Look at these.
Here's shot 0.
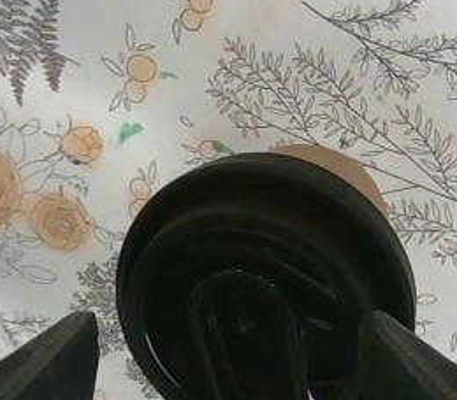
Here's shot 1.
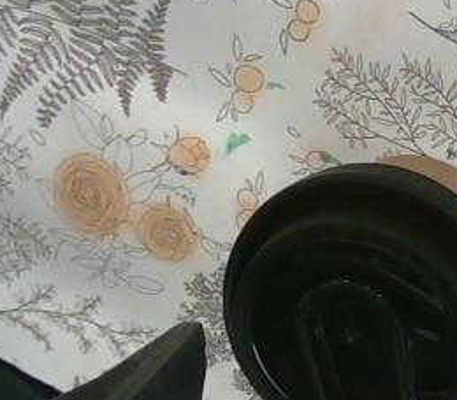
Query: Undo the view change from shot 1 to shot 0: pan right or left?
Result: left
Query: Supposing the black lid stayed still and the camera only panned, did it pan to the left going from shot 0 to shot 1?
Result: yes
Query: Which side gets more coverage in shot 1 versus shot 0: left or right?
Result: left
